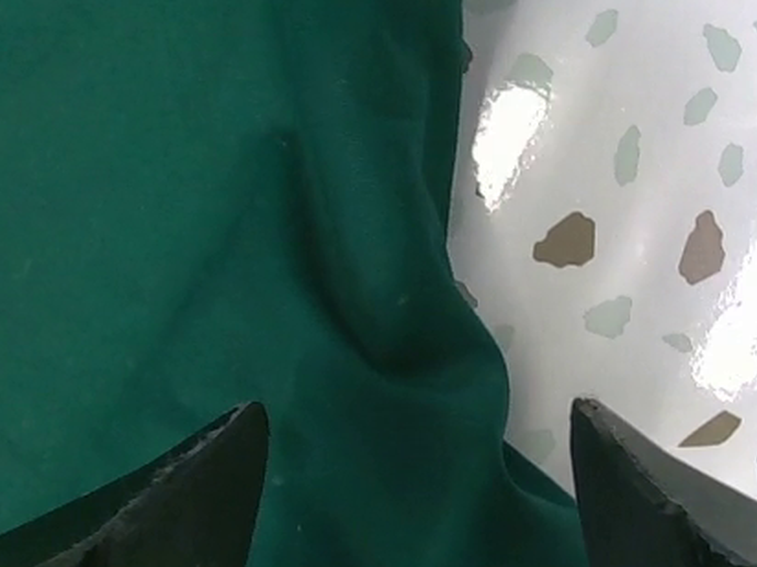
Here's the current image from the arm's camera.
> Does the TCP fall short of the dark green drape at (100,177) after 7.1 centimeters along its heading? Yes or no?
No.
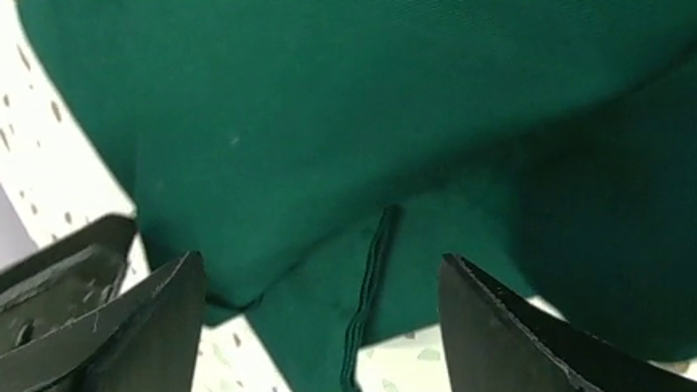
> Does the TCP fall short of the pack at (347,331) after 3 centimeters along its heading? Yes or no?
No.
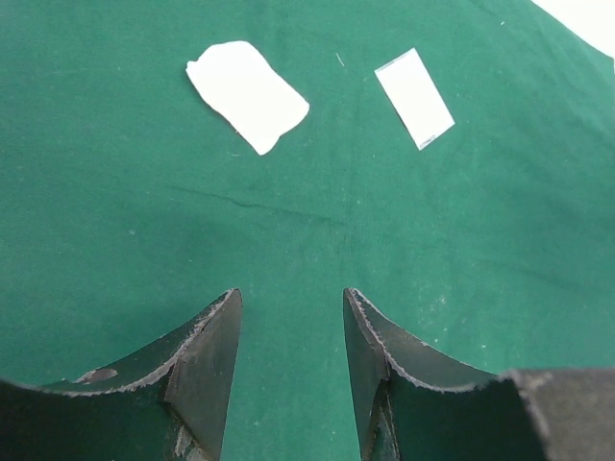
> Does the TCP fall short of the rectangular white packet at (414,98) after 30 centimeters along its heading? Yes or no?
No.
